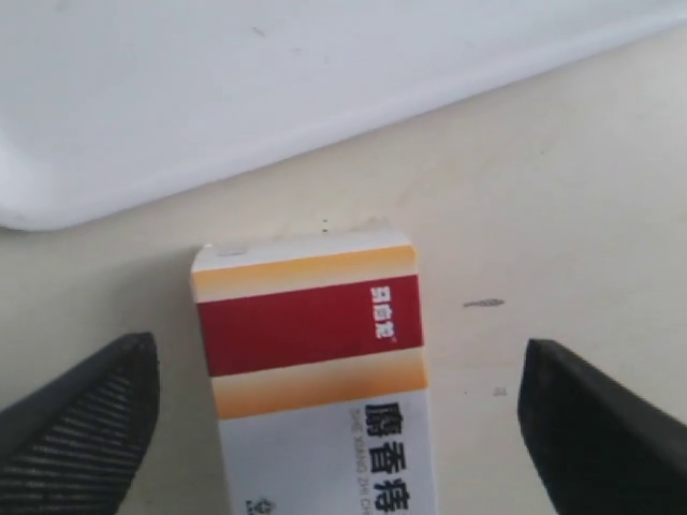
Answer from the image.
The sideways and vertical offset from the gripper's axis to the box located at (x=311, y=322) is one centimetre to the left and zero centimetres up.
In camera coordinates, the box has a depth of fourteen centimetres.
